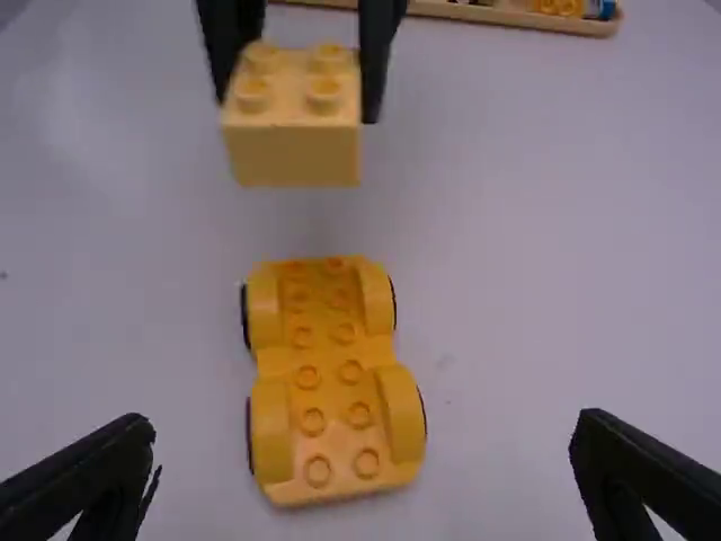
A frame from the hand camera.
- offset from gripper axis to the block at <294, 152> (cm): left 1.7 / up 5.3
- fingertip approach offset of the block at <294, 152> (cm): 3.6
